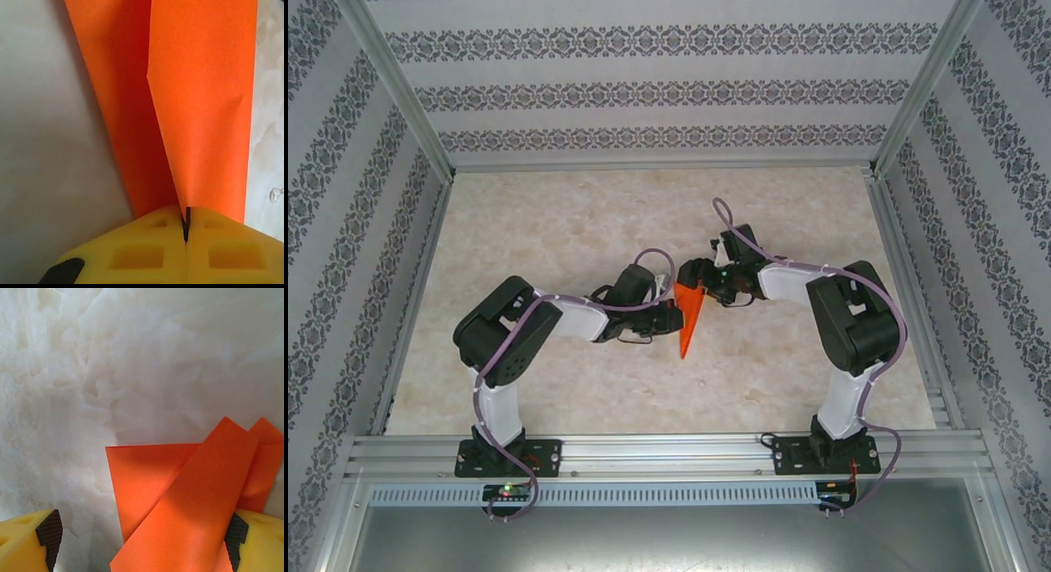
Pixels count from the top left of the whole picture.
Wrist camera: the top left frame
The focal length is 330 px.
the paper at <202, 51> observed depth ... 9 cm
the paper at <202, 51> vertical displacement from gripper boresight, wrist camera ... up by 4 cm
